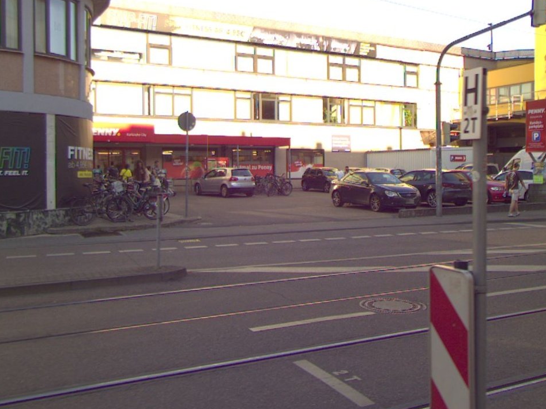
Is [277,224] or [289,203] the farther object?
[289,203]

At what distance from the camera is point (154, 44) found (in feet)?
111

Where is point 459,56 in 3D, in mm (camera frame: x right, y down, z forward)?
(15285, -11722, 45632)

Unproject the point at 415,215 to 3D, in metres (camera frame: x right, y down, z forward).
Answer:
(4.48, 0.34, 17.70)

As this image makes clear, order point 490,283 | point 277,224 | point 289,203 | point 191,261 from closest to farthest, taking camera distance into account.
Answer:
1. point 490,283
2. point 191,261
3. point 277,224
4. point 289,203

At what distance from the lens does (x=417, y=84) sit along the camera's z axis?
143 feet

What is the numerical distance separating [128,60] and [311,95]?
42.9ft

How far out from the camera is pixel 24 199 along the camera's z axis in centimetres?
1421

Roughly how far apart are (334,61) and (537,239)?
30041 mm

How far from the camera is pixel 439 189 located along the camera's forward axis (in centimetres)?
2125

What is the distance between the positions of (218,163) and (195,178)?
289 centimetres

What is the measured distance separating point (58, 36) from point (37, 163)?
3.42m

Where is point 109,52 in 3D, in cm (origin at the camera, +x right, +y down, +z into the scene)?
(-940, -845, 3250)

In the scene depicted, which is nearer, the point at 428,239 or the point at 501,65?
the point at 428,239

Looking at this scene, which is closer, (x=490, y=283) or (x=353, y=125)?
(x=490, y=283)

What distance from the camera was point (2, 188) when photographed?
45.4ft

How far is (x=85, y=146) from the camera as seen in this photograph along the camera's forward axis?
16.4m

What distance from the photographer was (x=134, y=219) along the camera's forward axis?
15.9 metres

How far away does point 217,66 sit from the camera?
35.6 meters

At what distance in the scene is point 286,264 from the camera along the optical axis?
9424 mm

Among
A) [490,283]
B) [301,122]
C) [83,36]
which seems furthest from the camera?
[301,122]

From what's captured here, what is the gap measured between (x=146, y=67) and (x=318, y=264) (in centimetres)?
2658

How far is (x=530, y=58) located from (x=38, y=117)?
34.4 metres
